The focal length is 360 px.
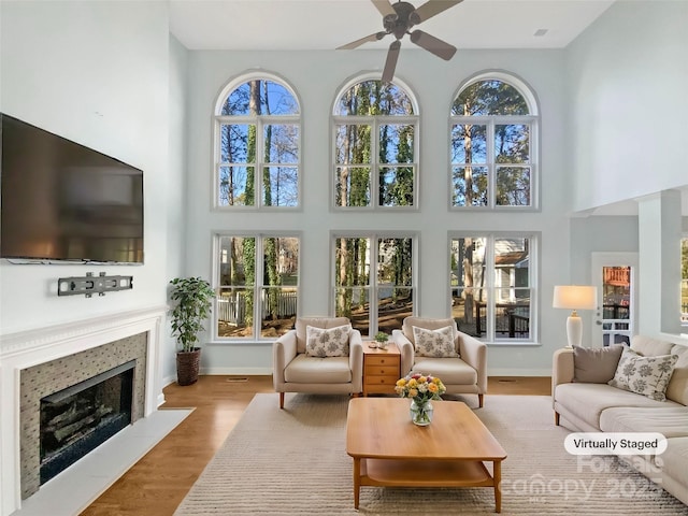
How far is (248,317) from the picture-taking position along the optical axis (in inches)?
216

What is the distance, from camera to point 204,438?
3346 millimetres

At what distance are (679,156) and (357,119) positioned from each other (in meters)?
3.78

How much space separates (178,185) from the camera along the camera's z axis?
5121 millimetres

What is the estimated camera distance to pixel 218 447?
3154 mm

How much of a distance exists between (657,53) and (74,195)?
561 centimetres

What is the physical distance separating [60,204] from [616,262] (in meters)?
6.55

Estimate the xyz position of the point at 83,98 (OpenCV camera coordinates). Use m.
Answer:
(-2.14, -1.31, 2.96)

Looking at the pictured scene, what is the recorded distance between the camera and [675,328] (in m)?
3.73

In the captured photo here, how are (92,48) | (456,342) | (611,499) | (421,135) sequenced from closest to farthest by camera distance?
1. (611,499)
2. (92,48)
3. (456,342)
4. (421,135)

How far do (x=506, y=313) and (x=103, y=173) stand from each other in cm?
536

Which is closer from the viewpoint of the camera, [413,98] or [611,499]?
[611,499]

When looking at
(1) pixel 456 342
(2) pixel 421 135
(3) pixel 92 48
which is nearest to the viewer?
(3) pixel 92 48

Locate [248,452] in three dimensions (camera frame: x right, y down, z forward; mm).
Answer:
(-801, 1634, 3041)

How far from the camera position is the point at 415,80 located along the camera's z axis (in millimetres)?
5406

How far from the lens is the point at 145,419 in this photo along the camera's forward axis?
147 inches

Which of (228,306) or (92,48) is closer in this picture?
(92,48)

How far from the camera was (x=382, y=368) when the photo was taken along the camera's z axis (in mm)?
4090

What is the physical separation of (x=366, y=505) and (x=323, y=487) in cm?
35

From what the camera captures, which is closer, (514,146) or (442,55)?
(442,55)

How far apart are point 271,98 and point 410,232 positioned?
295 centimetres

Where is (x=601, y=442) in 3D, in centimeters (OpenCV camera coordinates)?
(210, 150, 294)

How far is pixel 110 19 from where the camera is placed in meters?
3.27
